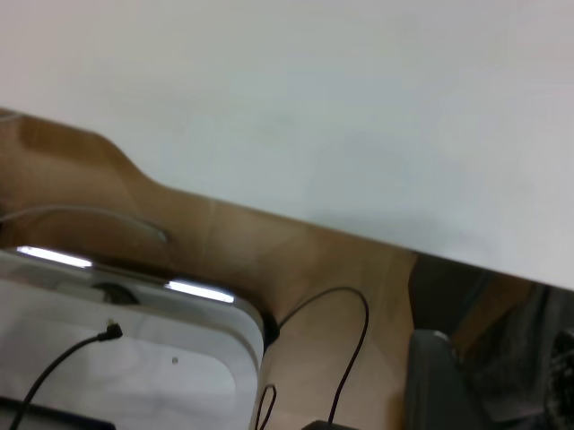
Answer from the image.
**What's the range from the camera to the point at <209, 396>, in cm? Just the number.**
70.0

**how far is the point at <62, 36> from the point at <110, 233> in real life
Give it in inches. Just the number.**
26.5

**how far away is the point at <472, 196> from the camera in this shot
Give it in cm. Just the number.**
40.5

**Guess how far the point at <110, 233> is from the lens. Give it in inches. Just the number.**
40.5

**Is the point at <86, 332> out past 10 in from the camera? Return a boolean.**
True

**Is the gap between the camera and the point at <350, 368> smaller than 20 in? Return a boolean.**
False

